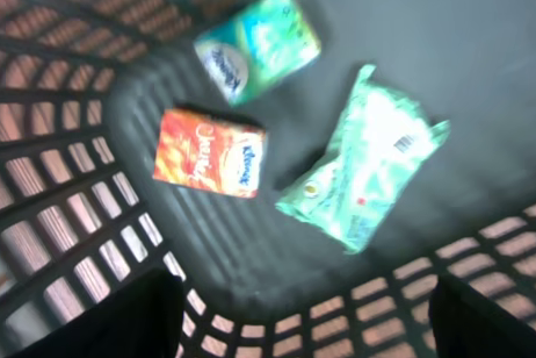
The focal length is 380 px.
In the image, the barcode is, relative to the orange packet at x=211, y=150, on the right.
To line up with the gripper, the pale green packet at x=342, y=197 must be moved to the left in this image.
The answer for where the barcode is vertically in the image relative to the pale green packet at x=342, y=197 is up.
